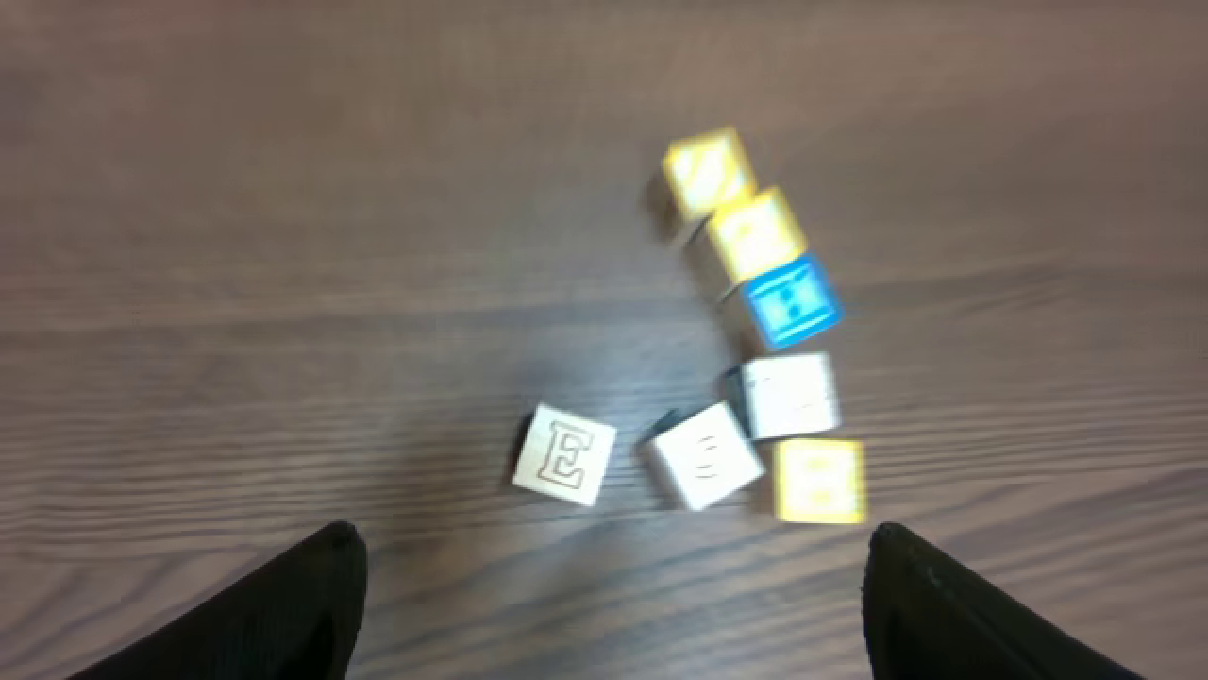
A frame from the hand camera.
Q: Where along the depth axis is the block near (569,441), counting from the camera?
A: Around 220 mm.
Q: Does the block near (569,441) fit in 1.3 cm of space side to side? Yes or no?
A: No.
